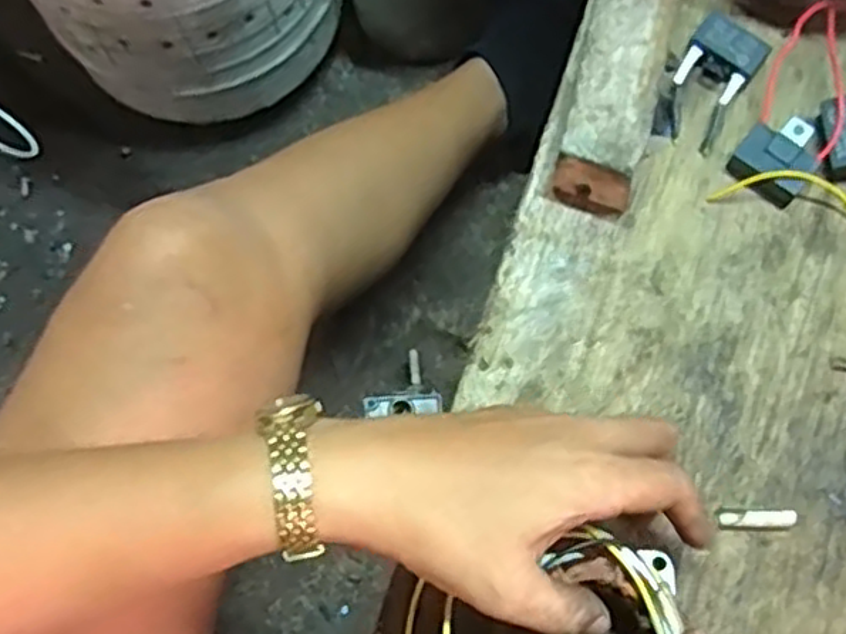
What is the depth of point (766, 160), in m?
0.418
